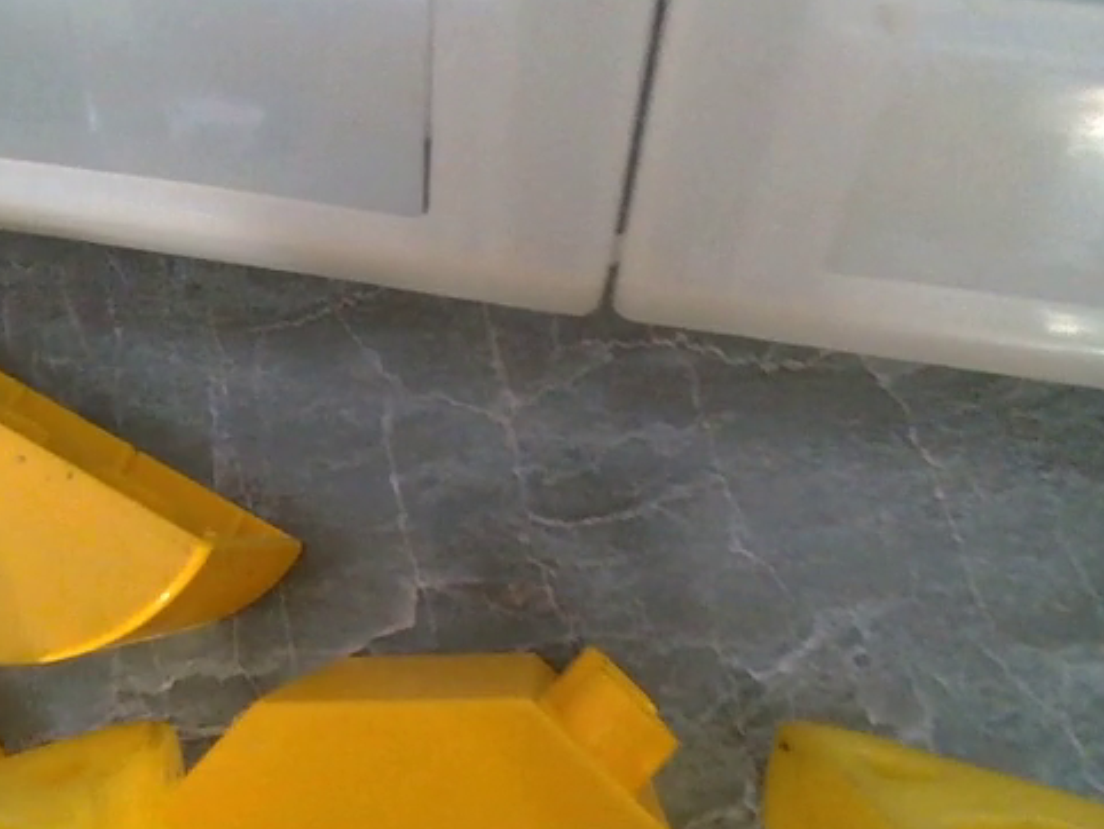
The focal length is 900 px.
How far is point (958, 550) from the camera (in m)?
0.099
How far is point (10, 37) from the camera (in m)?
0.071
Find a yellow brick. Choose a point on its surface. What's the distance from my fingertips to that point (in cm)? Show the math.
Where the fingertips would meet: pixel (475, 766), depth ≈ 9.3 cm
Yellow brick: pixel (418, 816), depth ≈ 7.1 cm
Forward = object depth - fingertip depth = 7.1 - 9.3 = -2.2 cm
Right of the fingertips ≈ -0.5 cm
Down from the fingertips ≈ -0.5 cm
Distance = √(forward² + right² + down²) = √((-2.2)² + (-0.5)² + (-0.5)²) = 2.3 cm
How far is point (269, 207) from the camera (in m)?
0.075
